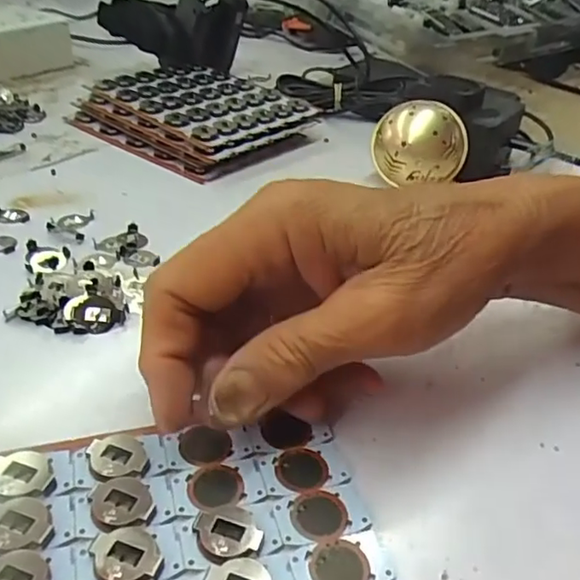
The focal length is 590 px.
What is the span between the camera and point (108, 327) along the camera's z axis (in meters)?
0.258

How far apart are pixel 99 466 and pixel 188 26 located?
1.326 ft

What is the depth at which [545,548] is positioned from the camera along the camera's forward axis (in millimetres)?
191

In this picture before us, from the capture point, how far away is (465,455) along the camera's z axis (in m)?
0.220

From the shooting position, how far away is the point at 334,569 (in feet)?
0.579

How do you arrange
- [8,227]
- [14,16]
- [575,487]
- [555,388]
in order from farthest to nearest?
[14,16], [8,227], [555,388], [575,487]

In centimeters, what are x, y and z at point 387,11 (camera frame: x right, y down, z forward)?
(9.3, -26.5, 56.0)

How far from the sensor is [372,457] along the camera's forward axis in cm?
21.4

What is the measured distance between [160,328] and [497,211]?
118 millimetres

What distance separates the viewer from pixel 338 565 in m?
0.177

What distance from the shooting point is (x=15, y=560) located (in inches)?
6.59

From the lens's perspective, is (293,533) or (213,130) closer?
(293,533)

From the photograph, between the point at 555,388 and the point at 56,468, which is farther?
the point at 555,388

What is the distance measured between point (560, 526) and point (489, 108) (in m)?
0.303

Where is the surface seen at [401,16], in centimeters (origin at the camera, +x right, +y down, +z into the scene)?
(10.3, -25.4, 54.7)

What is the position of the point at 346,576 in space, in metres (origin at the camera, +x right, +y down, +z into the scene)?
(0.017, 0.085, 0.175)

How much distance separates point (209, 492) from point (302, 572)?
0.040 metres

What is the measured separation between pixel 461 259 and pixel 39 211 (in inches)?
9.94

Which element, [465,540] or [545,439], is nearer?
[465,540]

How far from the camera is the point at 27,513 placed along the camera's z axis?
7.07 inches

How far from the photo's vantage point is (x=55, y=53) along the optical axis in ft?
1.766

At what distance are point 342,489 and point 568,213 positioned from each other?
0.409 feet

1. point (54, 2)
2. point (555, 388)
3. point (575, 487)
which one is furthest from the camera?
point (54, 2)
